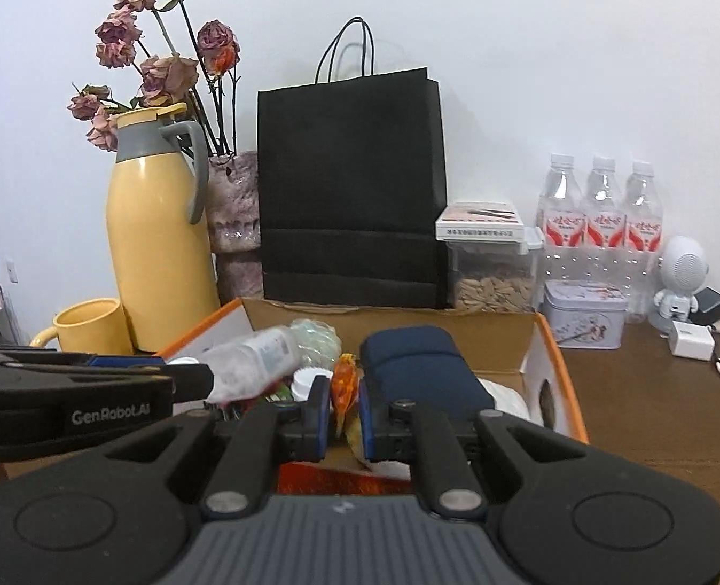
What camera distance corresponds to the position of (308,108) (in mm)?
483

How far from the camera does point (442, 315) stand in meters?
0.386

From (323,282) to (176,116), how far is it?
30.9 centimetres

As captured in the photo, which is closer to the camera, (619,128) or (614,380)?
(614,380)

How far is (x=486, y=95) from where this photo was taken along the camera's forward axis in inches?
19.51

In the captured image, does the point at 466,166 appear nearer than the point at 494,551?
No

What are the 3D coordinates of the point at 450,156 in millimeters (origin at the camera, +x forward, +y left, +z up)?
(542, -131, 195)

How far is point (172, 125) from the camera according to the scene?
1.343 feet

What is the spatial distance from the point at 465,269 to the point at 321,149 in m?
0.238

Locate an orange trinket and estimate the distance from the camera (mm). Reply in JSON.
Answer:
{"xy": [345, 385], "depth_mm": 124}

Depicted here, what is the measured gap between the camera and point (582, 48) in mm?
422

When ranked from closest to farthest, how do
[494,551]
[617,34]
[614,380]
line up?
[494,551] < [614,380] < [617,34]

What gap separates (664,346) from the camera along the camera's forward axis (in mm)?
403

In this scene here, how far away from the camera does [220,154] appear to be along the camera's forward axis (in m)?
0.532

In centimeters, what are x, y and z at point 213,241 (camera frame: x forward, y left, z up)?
(55.6, 21.6, 7.5)

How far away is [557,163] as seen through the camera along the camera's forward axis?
1.524 ft

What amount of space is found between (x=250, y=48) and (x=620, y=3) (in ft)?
2.002

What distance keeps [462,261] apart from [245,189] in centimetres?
32.0
